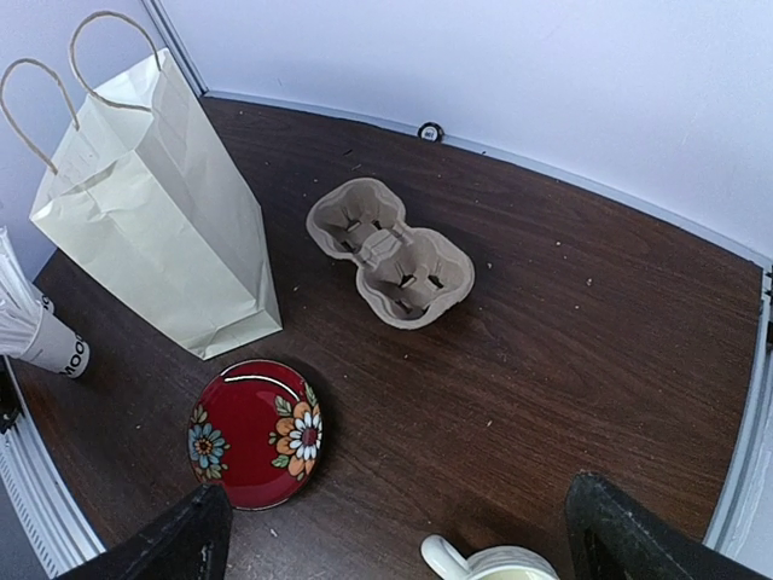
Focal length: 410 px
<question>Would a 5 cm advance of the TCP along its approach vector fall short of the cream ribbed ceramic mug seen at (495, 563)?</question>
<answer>yes</answer>
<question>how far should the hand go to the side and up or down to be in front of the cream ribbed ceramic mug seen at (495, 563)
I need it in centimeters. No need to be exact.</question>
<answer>For the TCP to aim directly at the cream ribbed ceramic mug seen at (495, 563), the required in-plane correction is 7 cm to the right and 18 cm down.</answer>
